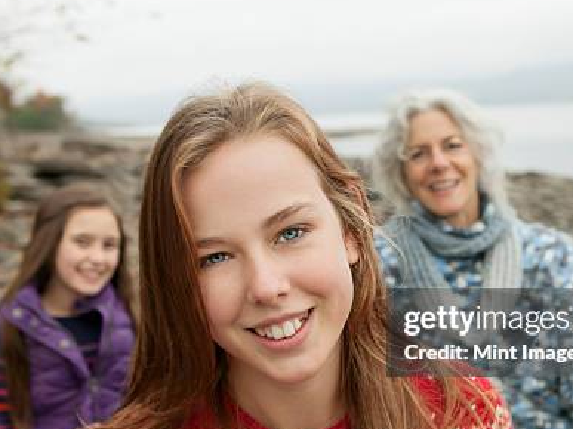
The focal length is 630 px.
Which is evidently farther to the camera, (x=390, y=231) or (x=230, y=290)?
(x=390, y=231)

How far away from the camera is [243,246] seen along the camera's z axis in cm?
114

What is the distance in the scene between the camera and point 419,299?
2.10 meters

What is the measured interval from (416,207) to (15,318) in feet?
5.02

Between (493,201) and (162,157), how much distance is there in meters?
1.50

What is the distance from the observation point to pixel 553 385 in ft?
6.61

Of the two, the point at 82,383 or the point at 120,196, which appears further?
the point at 120,196

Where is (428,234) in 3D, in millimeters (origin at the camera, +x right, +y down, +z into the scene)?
(505, 71, 2219)

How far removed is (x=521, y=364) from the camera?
6.65 feet

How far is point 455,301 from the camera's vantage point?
2.13 meters

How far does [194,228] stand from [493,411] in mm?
765

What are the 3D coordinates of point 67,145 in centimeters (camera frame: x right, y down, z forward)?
(-465, -146, 1355)

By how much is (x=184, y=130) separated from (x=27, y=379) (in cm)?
156

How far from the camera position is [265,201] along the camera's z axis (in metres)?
1.14

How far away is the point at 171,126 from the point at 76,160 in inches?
343

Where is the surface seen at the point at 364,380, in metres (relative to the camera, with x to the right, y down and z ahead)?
(0.17, 0.36, 1.34)

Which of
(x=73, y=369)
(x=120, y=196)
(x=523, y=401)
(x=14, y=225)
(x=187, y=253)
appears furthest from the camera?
(x=120, y=196)

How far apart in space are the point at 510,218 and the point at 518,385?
0.58 metres

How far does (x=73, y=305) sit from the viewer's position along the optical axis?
2.55 meters

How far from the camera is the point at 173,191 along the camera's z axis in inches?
45.0

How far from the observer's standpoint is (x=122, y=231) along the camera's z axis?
269 cm

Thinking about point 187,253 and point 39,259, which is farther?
point 39,259

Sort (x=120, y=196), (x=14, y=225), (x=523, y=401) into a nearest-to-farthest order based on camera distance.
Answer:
(x=523, y=401), (x=14, y=225), (x=120, y=196)
